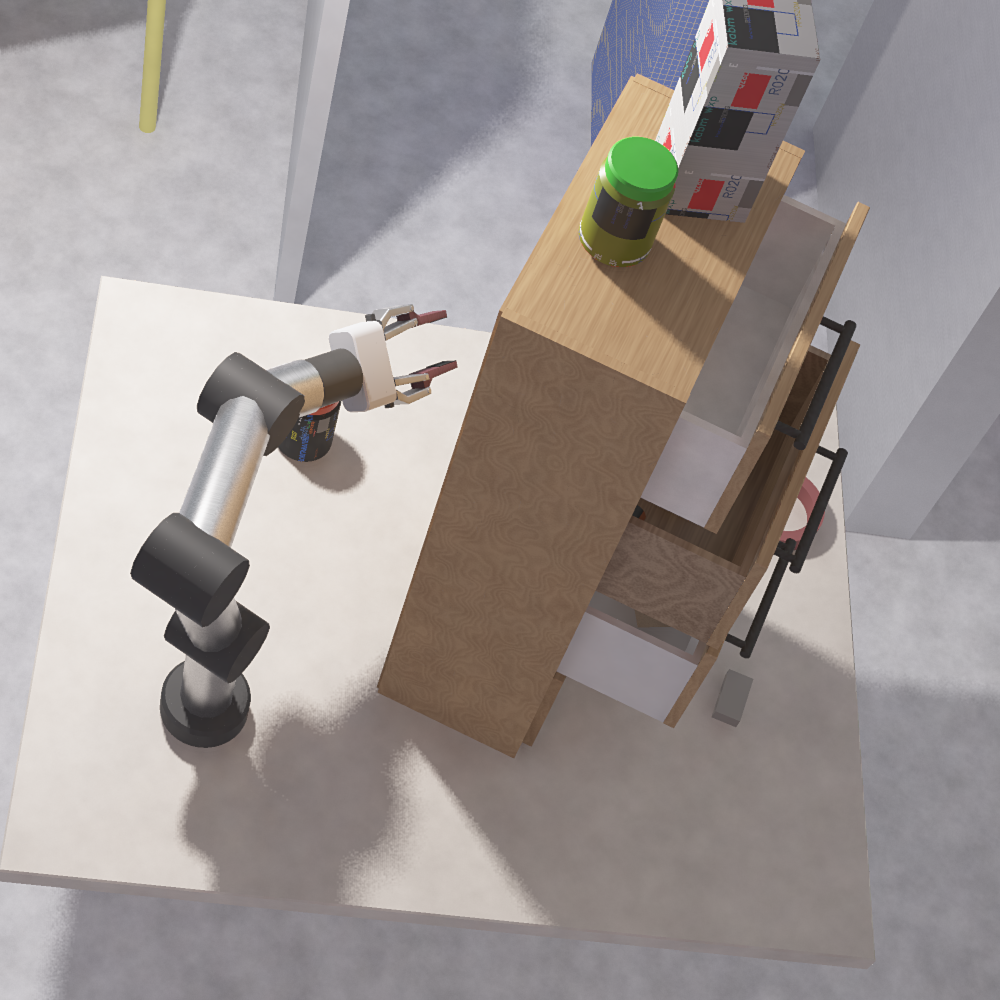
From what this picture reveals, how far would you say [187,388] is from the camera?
234.2 centimetres

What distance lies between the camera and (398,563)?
2276 mm

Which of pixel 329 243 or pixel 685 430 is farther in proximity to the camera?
pixel 329 243

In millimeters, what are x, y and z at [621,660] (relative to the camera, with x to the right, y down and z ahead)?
(118, 156, 1975)

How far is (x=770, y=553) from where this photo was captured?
177.3 centimetres

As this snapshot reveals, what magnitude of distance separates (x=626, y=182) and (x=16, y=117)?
2041 millimetres

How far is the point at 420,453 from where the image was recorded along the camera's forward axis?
2.359m

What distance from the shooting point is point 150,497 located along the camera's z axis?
2.257 metres

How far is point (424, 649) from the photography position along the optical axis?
81.72 inches

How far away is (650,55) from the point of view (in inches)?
124.69

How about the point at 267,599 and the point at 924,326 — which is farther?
the point at 924,326

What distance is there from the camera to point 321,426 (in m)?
2.259

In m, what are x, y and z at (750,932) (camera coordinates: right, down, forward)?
(0.261, 0.451, 2.125)

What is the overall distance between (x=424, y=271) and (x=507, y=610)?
1.511 m

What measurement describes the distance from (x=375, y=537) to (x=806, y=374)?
56.5 centimetres

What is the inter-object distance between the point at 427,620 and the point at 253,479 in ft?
0.860
